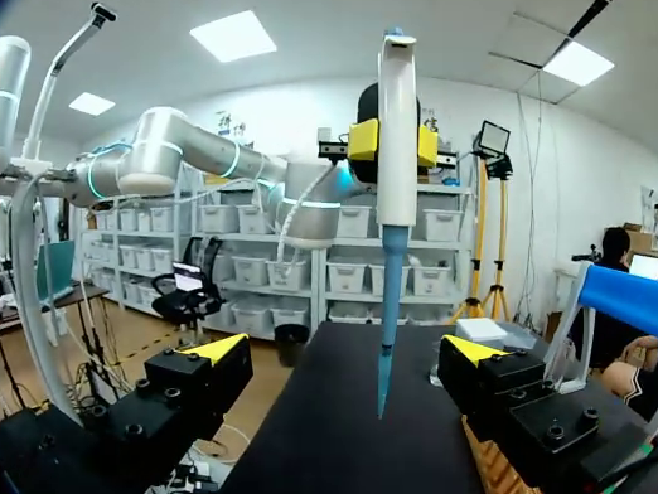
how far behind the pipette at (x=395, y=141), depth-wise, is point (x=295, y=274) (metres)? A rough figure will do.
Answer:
1.9 meters behind.
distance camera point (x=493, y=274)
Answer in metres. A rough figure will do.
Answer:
2.2 meters or so.
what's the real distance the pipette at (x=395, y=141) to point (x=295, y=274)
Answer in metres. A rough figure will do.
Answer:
Around 1.9 meters, point to point.
